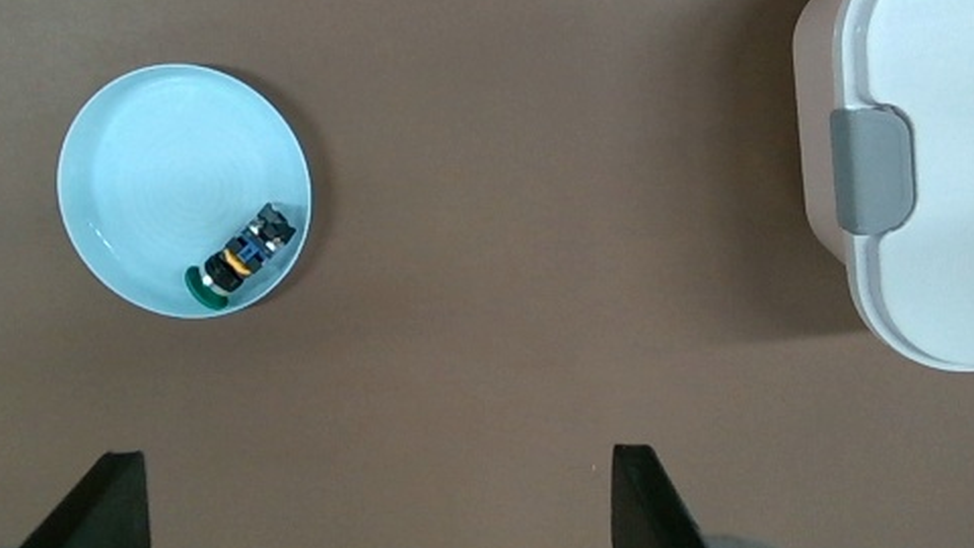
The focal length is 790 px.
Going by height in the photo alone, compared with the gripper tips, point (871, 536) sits lower.
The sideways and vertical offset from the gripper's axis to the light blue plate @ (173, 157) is 18 centimetres left and 3 centimetres up.
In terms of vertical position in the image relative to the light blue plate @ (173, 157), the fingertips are further down.
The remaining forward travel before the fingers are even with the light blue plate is 41 centimetres.
